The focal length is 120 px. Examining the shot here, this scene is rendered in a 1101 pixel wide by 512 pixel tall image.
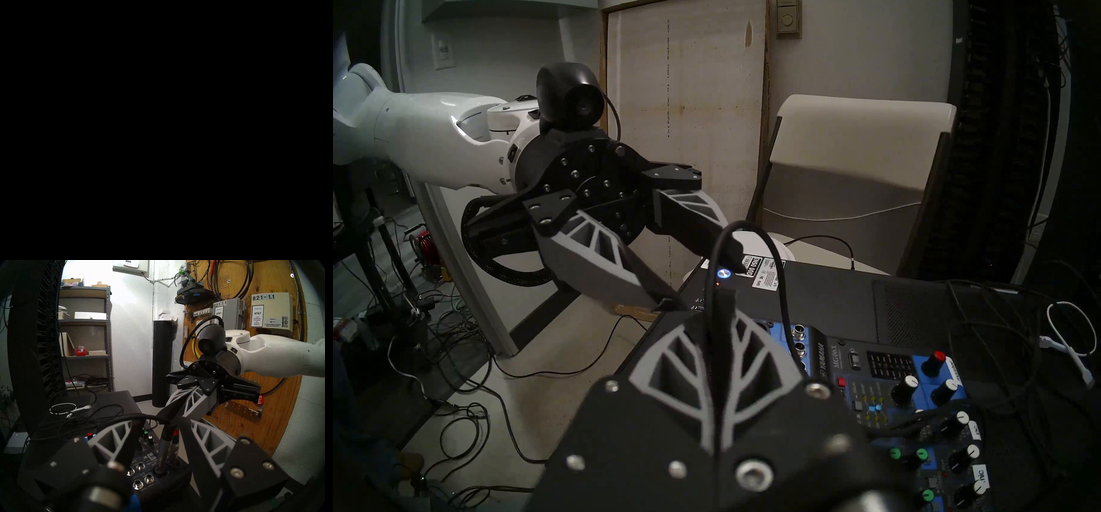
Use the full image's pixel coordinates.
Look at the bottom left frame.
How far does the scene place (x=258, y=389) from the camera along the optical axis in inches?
5.87

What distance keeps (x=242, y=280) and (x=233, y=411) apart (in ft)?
3.481

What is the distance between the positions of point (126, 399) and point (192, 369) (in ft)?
1.259

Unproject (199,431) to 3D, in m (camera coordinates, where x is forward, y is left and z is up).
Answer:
(0.094, -0.029, -0.036)

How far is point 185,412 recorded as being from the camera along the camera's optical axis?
0.474 feet

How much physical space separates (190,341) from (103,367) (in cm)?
116.3

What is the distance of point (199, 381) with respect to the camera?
182 mm

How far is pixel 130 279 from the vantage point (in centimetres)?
146.2

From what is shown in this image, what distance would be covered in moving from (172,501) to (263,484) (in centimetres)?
16.7

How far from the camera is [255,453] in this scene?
62 mm

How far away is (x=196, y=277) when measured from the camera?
1.145 metres

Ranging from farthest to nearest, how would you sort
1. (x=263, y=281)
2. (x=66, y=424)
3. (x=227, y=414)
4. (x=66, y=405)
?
(x=227, y=414)
(x=263, y=281)
(x=66, y=405)
(x=66, y=424)

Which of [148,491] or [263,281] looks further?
[263,281]

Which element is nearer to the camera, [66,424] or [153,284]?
[66,424]

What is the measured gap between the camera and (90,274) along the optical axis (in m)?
1.214

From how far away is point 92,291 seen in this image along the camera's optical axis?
3.728 feet

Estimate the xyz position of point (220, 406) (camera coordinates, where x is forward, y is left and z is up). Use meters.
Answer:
(1.131, -0.553, -0.197)
